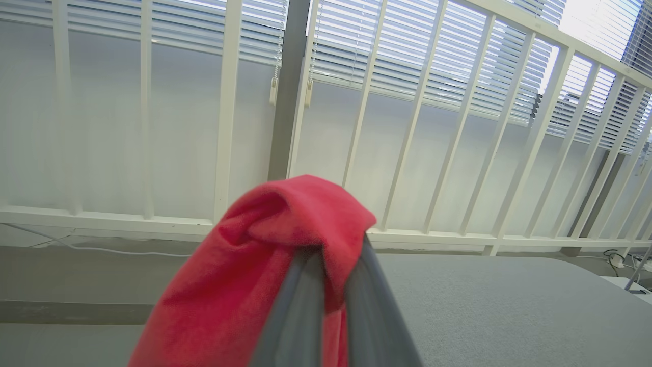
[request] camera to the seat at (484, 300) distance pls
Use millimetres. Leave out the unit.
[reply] 467
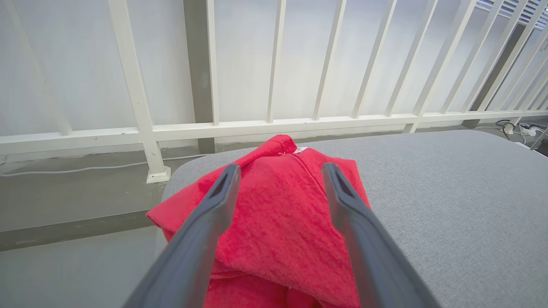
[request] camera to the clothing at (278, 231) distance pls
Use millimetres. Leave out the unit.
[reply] 154
